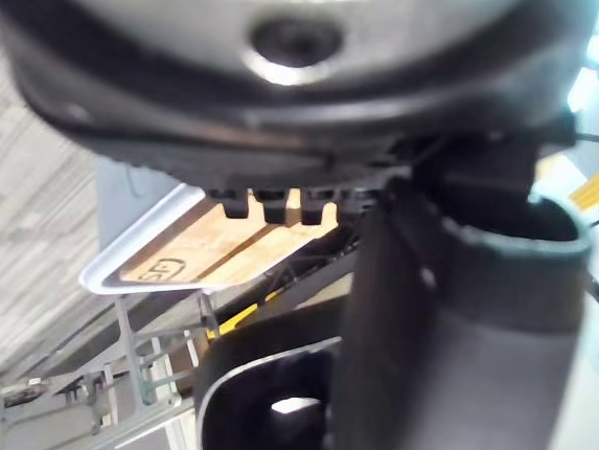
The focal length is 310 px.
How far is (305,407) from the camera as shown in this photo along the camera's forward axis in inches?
4.87

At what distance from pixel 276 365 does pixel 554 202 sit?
3.48 inches

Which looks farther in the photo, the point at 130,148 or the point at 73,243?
the point at 73,243

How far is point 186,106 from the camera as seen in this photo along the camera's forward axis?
54 millimetres

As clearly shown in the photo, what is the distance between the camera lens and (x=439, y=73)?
49 mm

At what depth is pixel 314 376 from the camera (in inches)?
4.20

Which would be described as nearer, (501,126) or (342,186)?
(501,126)

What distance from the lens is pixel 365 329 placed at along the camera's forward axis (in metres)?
0.07

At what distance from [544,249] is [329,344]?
0.06 m

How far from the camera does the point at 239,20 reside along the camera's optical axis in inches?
1.82

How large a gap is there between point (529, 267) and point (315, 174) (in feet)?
0.14

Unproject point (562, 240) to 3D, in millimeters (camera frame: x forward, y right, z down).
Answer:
(48, 42, 2)

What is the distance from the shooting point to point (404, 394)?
53mm

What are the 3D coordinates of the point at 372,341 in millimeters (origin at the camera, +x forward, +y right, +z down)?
(62, 15, 24)

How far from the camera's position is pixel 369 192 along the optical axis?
3.38 inches

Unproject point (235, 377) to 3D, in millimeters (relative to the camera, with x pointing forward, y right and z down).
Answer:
(103, -21, 51)

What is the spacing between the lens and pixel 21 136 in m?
0.90

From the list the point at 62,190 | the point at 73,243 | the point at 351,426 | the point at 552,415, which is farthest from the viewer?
the point at 73,243

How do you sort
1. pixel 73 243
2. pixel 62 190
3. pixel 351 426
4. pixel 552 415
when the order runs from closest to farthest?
1. pixel 552 415
2. pixel 351 426
3. pixel 62 190
4. pixel 73 243

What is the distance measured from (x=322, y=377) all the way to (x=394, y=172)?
0.08m

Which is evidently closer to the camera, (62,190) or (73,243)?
(62,190)

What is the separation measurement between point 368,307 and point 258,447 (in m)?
0.09

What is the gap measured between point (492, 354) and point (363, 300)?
26 mm
